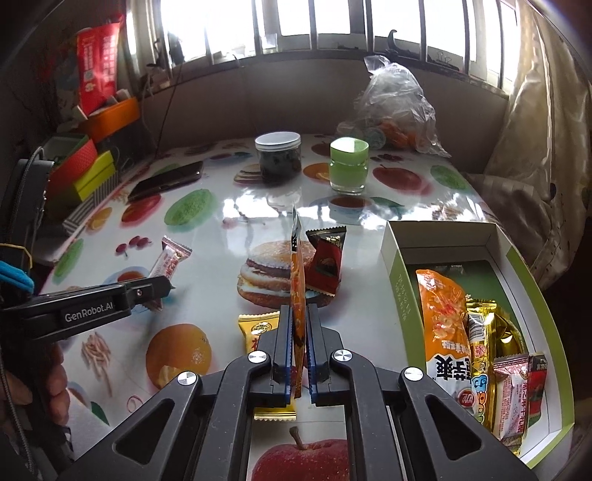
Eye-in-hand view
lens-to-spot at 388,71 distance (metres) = 0.30
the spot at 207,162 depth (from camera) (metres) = 0.43
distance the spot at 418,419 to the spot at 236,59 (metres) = 0.68
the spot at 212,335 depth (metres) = 0.17
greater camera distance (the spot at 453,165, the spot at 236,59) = spot at 453,165
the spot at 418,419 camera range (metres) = 0.04
